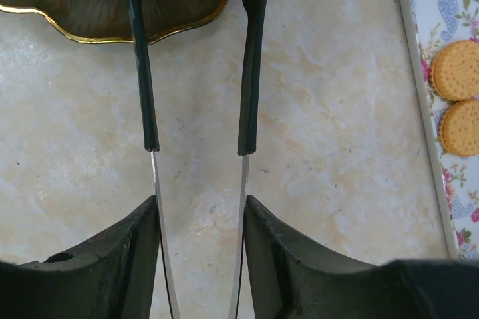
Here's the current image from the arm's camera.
In image terms, to be aligned with the gripper, the rose-patterned tray at (442,21) must travel to the left.
If the robot picked up the rose-patterned tray at (442,21), it would carry it to the gold-rimmed scalloped plate at (91,21) by moving it to the left in the frame.
